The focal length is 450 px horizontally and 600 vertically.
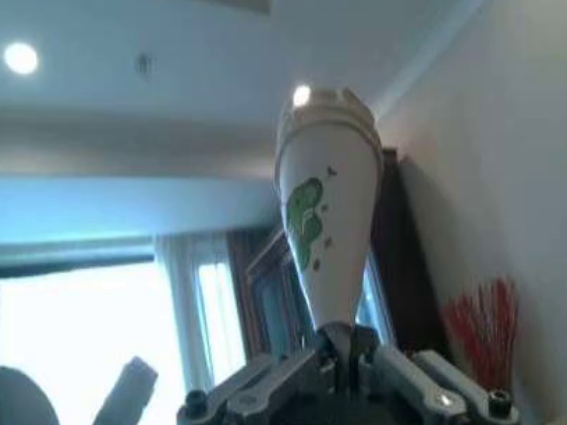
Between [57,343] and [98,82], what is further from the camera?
[57,343]

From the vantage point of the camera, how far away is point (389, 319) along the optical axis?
7.976 feet

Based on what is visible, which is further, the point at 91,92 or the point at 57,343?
the point at 57,343

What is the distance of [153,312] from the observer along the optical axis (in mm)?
3855

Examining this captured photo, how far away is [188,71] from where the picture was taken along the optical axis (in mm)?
2486

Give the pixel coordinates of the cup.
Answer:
(328,218)

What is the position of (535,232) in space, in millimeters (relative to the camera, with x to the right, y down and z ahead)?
(1227, 71, 2131)

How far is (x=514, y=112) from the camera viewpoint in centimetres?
221.0

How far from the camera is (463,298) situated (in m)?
2.327

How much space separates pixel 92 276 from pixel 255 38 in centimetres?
214.8

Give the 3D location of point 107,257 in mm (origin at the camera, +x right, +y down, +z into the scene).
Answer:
(-1416, 267, 3758)

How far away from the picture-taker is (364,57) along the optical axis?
2.783 meters

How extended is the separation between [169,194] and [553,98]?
224.8 centimetres

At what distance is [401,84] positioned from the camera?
2.886 m

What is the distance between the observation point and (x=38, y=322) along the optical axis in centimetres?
338.5

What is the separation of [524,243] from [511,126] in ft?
1.468

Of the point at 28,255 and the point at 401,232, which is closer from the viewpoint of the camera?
the point at 401,232

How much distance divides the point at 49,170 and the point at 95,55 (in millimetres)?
573
